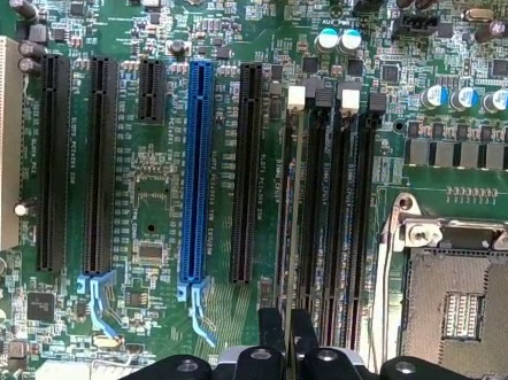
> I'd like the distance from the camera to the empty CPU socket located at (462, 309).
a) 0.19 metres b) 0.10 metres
a
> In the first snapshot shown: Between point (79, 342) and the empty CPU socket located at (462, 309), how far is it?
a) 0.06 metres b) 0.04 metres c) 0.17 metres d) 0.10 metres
c
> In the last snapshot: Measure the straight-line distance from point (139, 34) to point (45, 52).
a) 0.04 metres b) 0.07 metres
a
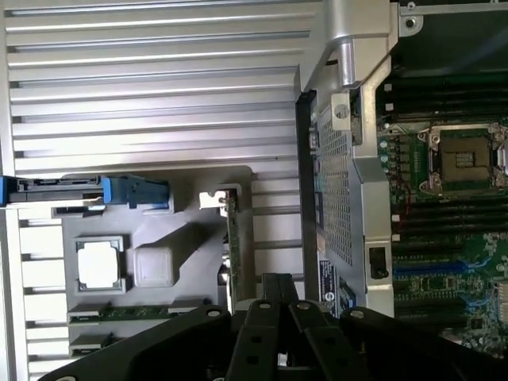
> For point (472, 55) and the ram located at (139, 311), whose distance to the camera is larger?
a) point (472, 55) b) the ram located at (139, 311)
b
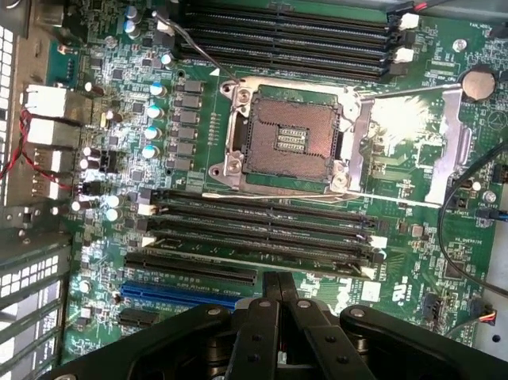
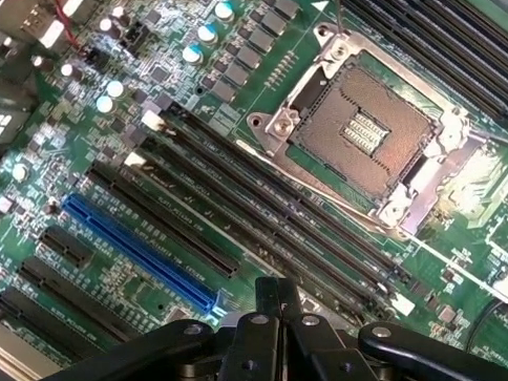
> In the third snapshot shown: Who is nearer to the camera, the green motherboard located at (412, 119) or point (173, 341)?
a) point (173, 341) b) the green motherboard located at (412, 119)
a
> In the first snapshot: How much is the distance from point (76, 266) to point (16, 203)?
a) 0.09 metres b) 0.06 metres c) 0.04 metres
c
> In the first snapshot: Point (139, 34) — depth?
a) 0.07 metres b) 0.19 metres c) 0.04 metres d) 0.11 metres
b
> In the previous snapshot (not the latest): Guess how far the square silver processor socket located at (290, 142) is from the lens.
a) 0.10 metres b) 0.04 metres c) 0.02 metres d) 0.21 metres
d
